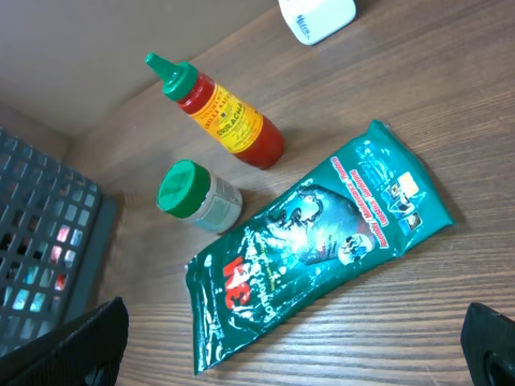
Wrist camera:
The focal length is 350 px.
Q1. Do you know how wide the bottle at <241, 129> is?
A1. 0.047 m.

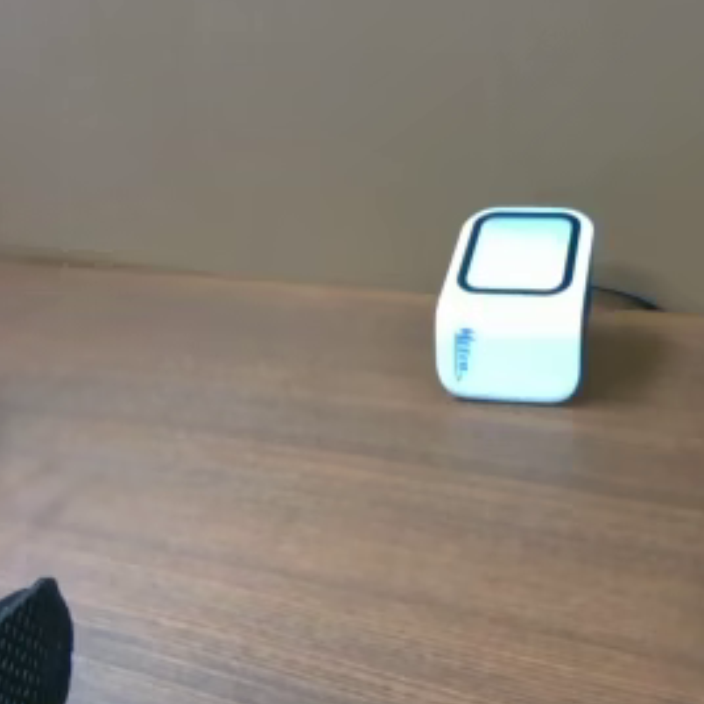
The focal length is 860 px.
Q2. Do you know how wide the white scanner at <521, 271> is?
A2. 0.090 m.

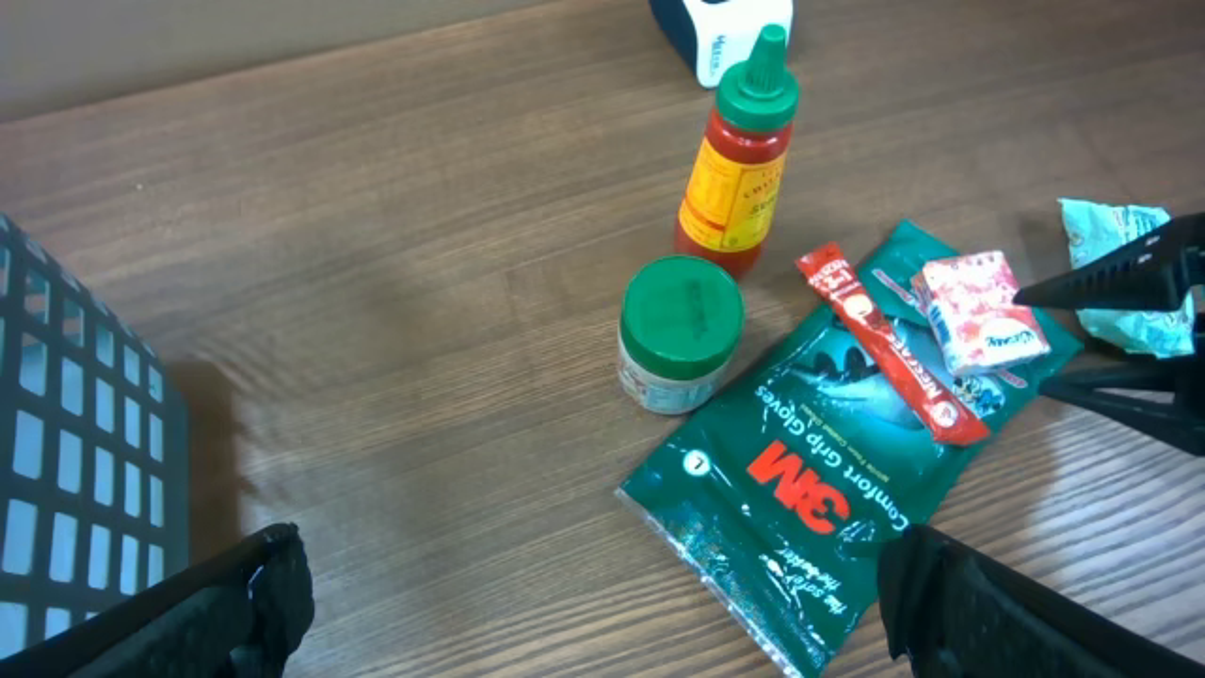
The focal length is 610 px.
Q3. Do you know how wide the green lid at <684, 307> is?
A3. 0.064 m.

